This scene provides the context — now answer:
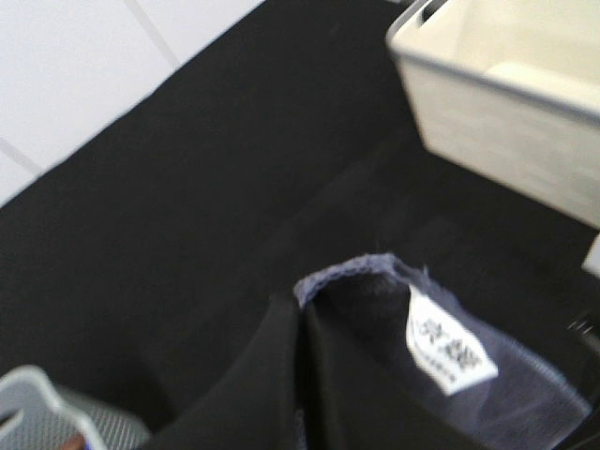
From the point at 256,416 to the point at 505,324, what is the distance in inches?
21.45

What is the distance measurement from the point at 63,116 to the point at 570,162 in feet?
2.956

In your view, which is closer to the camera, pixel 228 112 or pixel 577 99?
pixel 577 99

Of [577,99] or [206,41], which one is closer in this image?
[577,99]

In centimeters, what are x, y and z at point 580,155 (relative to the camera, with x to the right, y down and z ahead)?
(28.8, -5.0, 47.7)

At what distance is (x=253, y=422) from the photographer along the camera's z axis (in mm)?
65

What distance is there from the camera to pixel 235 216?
769mm

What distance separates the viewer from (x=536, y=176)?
566 mm

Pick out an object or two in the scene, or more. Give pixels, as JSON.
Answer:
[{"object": "white label", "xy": [449, 352]}, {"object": "towel", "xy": [487, 395]}]

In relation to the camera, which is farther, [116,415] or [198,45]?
[198,45]

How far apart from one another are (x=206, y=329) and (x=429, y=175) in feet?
1.297

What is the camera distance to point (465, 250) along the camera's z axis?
0.605 meters

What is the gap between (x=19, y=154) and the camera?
0.932 meters

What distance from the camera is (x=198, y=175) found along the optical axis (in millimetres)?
855

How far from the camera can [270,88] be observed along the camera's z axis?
0.929 metres

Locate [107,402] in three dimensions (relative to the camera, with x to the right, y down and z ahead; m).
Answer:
(-0.268, 0.278, 0.655)

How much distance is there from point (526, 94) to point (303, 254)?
36.1 centimetres

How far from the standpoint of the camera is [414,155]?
2.353ft
